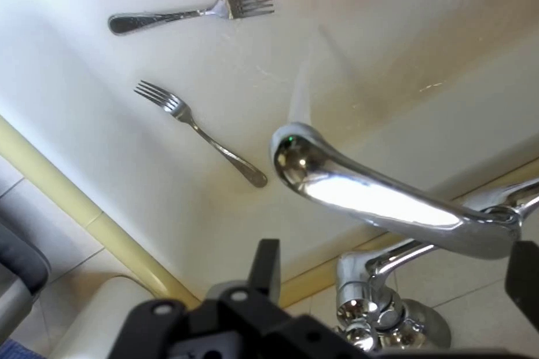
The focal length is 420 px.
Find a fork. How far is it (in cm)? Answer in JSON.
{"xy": [147, 90], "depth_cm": 55.7}
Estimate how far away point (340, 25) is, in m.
0.504
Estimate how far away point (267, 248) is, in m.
0.146
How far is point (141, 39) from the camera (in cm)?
52.7
